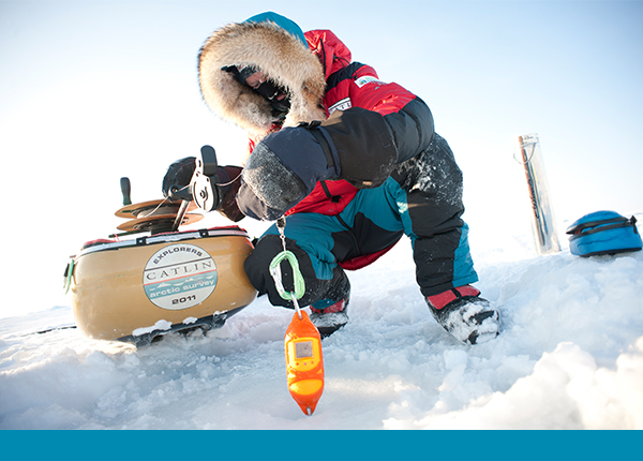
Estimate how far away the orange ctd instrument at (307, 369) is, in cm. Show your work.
Edge pixels: (301, 310), (310, 415)
Real span ~ 23.6 cm
Span in the image = sqrt((310 - 301)**2 + (415 - 310)**2) = 105 px
Focal length ~ 330 px
Depth = focal length * real span / span in the image = 330 * 23.6 / 105 = 74.2 cm
